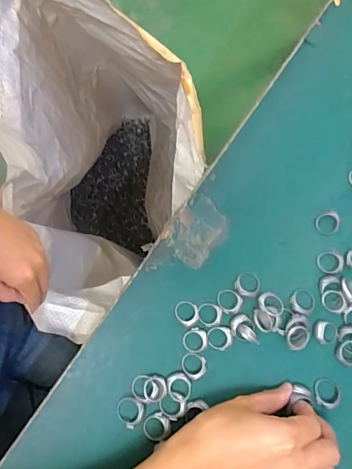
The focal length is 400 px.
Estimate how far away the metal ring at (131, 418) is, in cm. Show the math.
Edge pixels: (130, 396), (130, 429)
Physical size ≈ 3.0 cm
Apparent size = 429 - 396 = 33 px
Depth = focal length · physical size / apparent size = 400 · 3.0 / 33 = 36.4 cm
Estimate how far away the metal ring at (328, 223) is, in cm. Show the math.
Edge pixels: (314, 222), (340, 222)
Physical size ≈ 2.6 cm
Apparent size = 340 - 314 = 26 px
Depth = focal length · physical size / apparent size = 400 · 2.6 / 26 = 40.0 cm
